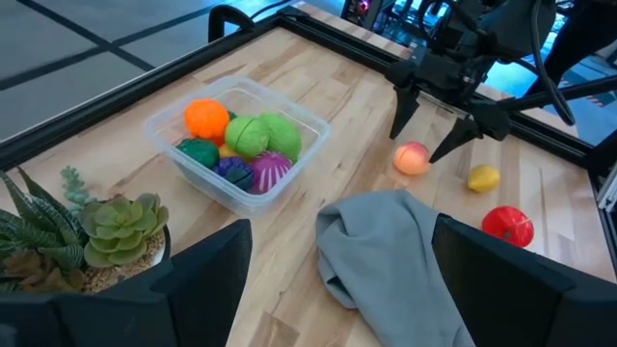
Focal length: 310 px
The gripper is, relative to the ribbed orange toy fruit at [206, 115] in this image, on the right.
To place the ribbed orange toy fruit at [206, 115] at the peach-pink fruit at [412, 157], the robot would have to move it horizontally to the right in the image.
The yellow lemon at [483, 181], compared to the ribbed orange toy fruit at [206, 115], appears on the right side in the image.
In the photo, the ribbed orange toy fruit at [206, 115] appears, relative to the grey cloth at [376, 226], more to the left.
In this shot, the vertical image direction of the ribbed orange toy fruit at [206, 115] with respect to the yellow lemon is up.
